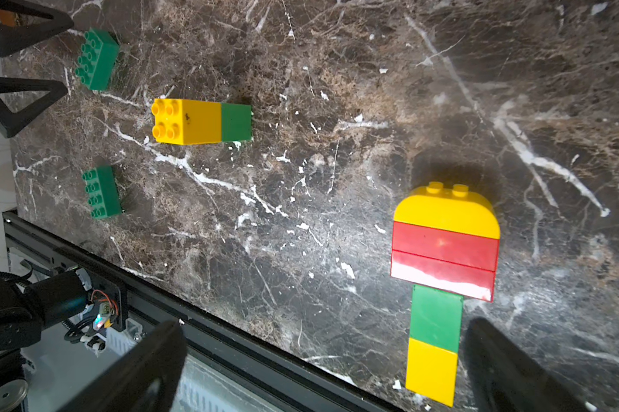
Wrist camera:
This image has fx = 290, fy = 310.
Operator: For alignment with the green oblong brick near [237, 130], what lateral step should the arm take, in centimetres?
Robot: Roughly 8.2 centimetres left.
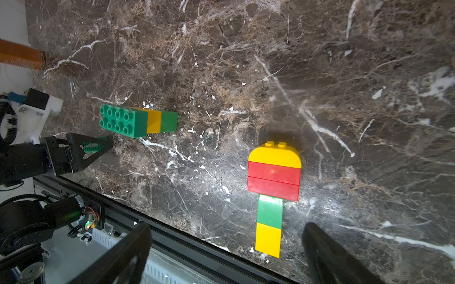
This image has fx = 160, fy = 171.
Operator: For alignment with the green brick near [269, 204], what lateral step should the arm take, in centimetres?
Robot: Roughly 5.3 centimetres right.
